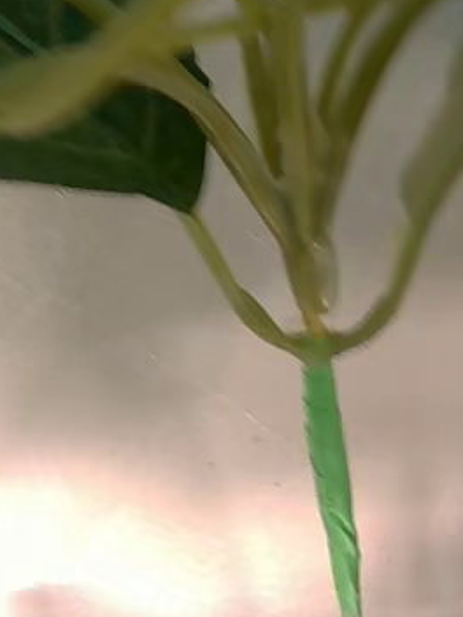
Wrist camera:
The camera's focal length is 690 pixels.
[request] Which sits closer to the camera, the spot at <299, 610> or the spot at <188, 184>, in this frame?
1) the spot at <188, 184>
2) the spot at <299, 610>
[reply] 1
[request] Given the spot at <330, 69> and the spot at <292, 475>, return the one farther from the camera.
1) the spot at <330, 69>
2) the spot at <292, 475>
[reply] 2
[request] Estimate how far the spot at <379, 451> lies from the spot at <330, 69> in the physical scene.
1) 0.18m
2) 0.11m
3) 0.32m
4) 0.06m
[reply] 4
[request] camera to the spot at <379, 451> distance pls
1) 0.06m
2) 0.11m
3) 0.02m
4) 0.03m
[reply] 2
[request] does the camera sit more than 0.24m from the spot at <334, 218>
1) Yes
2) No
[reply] 2
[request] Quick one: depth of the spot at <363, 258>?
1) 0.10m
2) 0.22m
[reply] 1
